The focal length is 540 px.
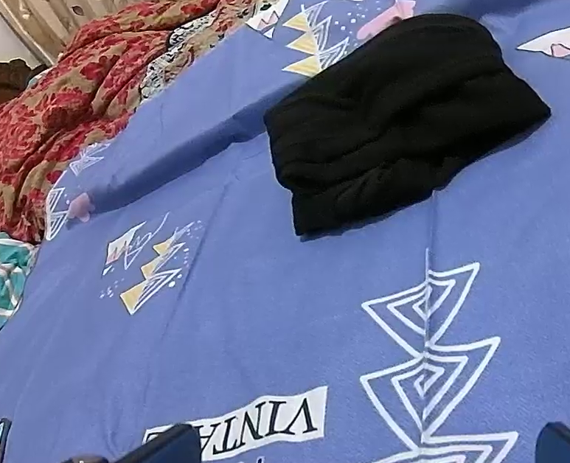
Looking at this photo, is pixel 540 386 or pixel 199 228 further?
pixel 199 228

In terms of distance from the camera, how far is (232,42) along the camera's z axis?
76.0 cm

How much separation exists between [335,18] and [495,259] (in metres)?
0.448

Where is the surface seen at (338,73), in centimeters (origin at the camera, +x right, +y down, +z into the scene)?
(4.4, -14.1, 47.7)

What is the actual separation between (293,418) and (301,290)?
0.113 m

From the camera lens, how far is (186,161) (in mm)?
747

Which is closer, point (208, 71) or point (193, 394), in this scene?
point (193, 394)

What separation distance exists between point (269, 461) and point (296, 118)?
11.33 inches

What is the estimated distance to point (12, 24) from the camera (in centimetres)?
149.7

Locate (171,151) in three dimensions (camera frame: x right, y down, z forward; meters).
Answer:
(-0.159, -0.113, 0.756)

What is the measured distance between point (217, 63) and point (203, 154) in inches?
5.58

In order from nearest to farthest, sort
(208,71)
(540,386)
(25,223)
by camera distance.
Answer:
(540,386) → (208,71) → (25,223)

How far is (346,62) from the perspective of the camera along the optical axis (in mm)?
484

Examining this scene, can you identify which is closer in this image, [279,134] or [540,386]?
[540,386]

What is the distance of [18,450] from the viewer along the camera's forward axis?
486 mm

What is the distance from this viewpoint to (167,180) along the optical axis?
2.533 feet

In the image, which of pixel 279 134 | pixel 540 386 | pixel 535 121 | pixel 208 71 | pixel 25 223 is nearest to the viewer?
pixel 540 386

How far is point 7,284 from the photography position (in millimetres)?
868

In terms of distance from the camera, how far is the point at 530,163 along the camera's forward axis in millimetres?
350

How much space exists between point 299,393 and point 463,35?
12.15 inches

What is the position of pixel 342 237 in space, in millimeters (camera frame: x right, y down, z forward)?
(44, 4, 422)

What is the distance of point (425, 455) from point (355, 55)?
36.0cm

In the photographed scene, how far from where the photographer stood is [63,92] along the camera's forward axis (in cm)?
102.9
